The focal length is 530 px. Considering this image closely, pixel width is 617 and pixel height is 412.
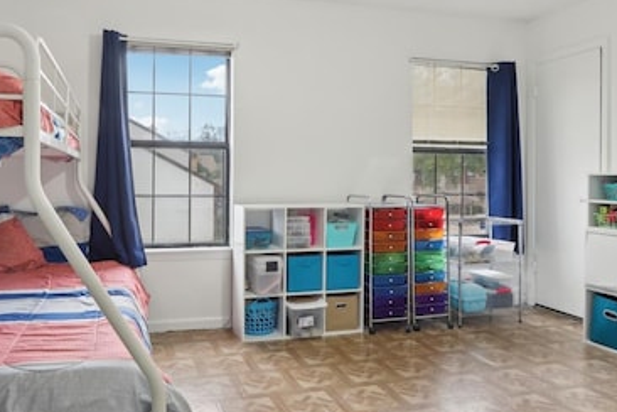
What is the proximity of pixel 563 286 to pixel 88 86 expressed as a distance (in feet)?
13.5

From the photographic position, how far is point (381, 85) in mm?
4490

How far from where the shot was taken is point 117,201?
140 inches

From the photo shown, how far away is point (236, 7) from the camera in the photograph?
156 inches

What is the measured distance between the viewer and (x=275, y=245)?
12.9 ft

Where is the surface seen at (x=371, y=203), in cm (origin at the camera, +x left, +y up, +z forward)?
(-46, 3, 415)

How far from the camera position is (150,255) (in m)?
3.82

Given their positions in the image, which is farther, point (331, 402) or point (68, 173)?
point (68, 173)

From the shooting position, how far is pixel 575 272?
462 cm

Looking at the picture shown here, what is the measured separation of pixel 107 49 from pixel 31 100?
2.29 m

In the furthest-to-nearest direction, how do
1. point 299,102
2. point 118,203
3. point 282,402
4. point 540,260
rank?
point 540,260, point 299,102, point 118,203, point 282,402

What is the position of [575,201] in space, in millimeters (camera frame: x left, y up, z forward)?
(-2119, 49, 4574)

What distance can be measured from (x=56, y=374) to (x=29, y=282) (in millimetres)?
1534

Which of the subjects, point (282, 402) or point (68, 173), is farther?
point (68, 173)

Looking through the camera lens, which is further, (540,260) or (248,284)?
(540,260)

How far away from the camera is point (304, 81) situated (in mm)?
4212

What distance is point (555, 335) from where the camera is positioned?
4.19m

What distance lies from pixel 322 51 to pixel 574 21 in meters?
2.04

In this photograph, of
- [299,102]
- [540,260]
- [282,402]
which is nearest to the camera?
[282,402]

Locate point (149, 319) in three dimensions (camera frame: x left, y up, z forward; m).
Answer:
(1.20, -0.85, 3.89)

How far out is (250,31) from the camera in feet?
13.2

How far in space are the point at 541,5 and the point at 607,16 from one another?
50 centimetres

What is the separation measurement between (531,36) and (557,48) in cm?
33
